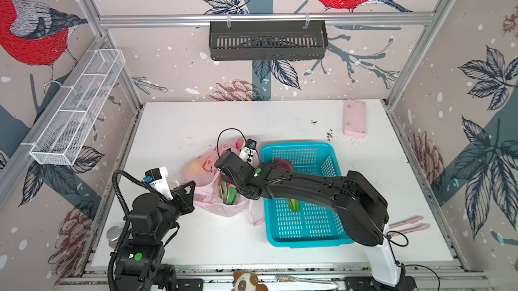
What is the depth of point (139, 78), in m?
1.190
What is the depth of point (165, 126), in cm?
117.3
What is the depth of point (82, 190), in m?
0.881
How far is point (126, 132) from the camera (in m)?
1.210
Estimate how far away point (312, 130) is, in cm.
115.4
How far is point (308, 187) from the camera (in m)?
0.561
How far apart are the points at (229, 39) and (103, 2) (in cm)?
45.6
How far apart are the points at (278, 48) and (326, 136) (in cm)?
42.0
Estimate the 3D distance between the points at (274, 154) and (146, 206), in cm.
52.0
